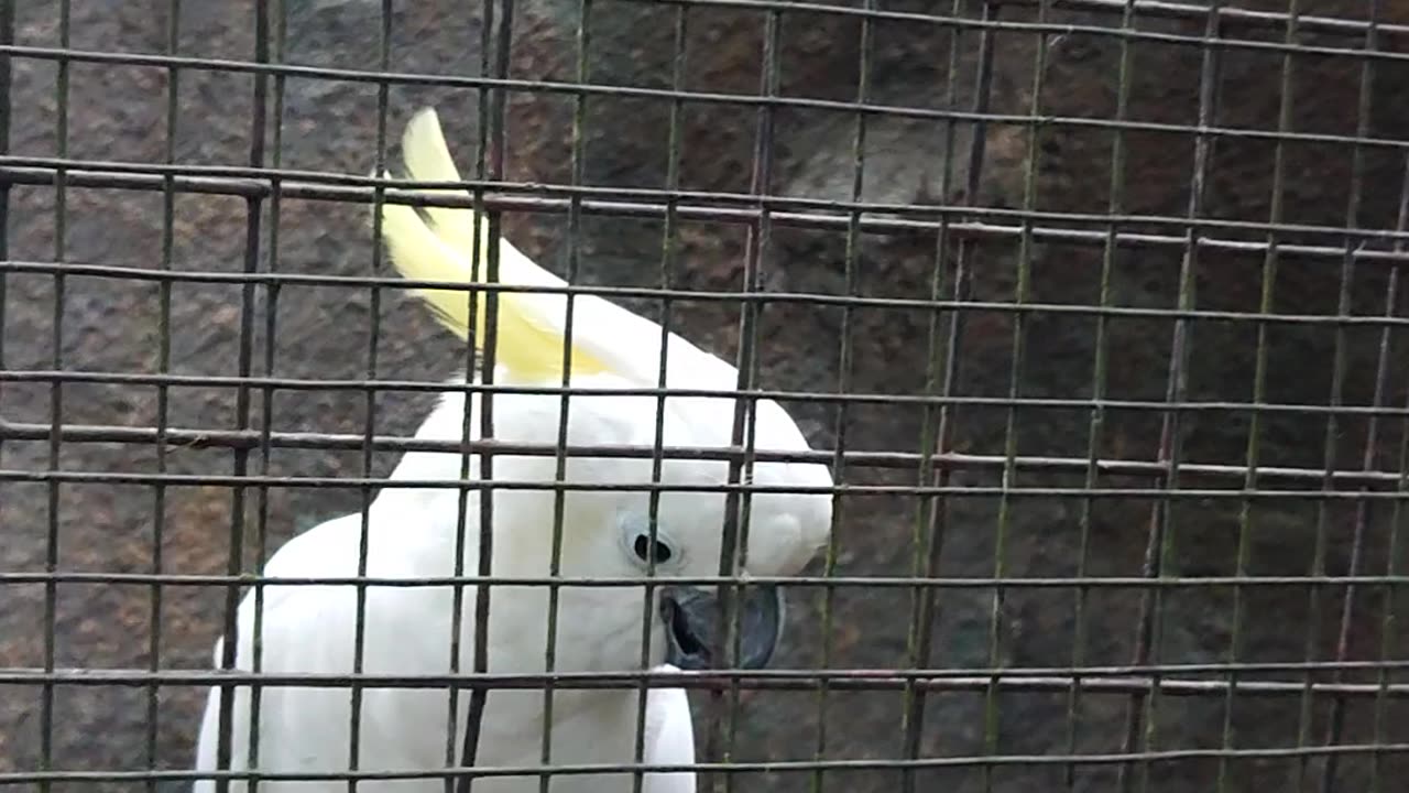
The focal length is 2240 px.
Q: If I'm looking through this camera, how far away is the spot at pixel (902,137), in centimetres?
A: roughly 90.9 cm
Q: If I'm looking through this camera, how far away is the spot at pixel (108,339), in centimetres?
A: roughly 89.3 cm
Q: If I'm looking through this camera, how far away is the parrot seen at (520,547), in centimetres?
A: roughly 72.0 cm
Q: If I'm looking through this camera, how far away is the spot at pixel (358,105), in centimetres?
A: roughly 91.1 cm
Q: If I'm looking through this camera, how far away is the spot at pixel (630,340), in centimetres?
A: roughly 65.1 cm
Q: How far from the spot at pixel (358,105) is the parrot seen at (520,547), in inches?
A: roughly 10.5 in
